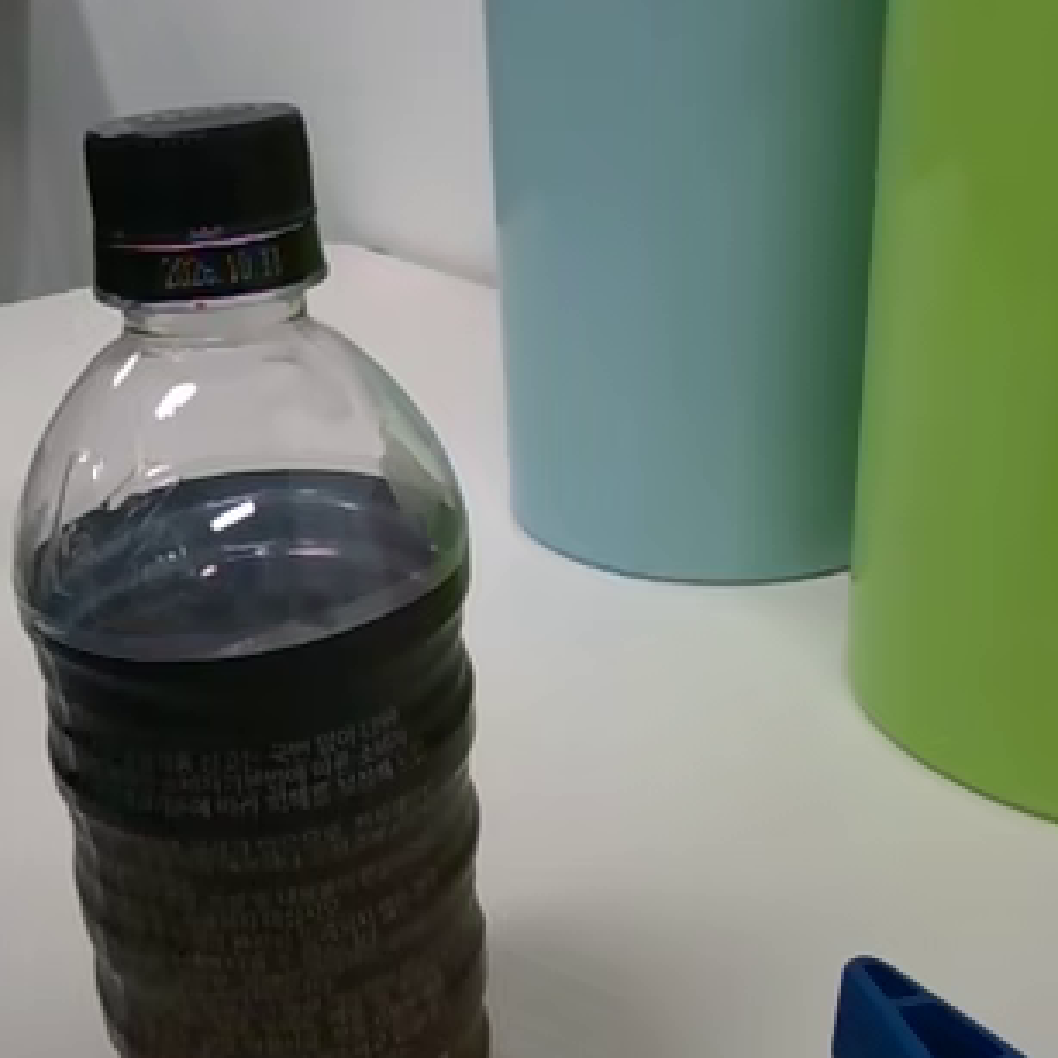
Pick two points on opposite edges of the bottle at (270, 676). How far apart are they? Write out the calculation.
Actual span ~ 6.3 cm
Edges: (47, 686), (470, 668)
Span in the image = sqrt((470 - 47)**2 + (686 - 668)**2) = 423 px
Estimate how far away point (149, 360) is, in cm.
18.6
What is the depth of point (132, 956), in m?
0.21
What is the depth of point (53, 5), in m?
1.38
